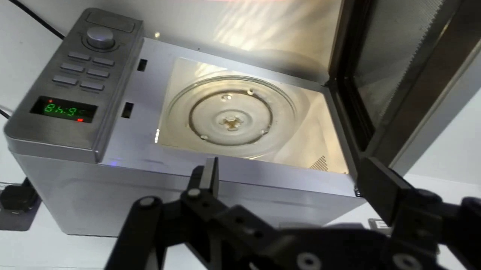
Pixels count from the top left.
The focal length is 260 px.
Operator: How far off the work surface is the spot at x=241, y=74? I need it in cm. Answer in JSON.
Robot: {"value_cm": 4.0}
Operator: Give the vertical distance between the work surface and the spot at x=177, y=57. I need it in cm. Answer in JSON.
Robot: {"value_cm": 3.9}
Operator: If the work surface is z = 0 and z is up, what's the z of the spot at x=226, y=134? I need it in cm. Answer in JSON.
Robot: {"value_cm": 4.1}
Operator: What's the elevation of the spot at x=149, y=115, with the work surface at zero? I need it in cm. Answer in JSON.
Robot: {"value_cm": 17.1}
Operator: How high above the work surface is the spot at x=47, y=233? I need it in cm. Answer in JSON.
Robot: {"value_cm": 22.6}
